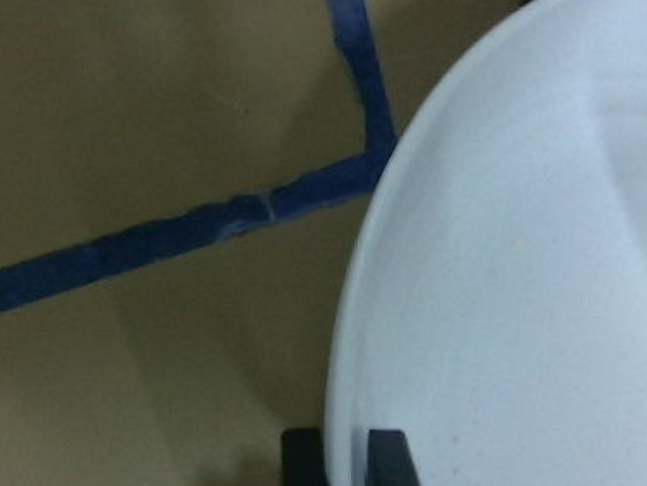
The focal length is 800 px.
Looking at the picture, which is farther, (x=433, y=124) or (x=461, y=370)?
(x=461, y=370)

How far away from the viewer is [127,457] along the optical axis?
20.0 centimetres

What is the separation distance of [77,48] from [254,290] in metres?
0.072

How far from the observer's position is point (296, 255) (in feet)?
0.668

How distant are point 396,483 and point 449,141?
77 millimetres

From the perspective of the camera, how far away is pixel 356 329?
6.20 inches

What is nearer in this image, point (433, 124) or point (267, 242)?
point (433, 124)

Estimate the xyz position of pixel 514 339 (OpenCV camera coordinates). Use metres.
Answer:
(0.045, 0.023, 0.192)

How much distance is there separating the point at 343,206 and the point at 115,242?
5.8 centimetres

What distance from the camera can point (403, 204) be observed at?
0.558ft

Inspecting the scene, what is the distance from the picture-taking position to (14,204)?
7.09 inches

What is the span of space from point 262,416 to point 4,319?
69mm

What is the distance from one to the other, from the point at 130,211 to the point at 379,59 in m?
0.072

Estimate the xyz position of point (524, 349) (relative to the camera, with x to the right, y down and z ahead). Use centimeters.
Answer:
(4.7, 2.5, 19.3)

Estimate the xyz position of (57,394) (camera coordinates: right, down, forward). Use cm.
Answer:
(-6.3, 3.6, 19.1)

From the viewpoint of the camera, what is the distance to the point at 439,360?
185 millimetres

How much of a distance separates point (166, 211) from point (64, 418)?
5.5cm

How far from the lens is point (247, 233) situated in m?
0.198

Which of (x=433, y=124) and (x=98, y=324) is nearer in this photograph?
(x=433, y=124)

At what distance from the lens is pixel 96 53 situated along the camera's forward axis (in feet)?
0.582

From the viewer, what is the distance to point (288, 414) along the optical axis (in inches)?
8.35
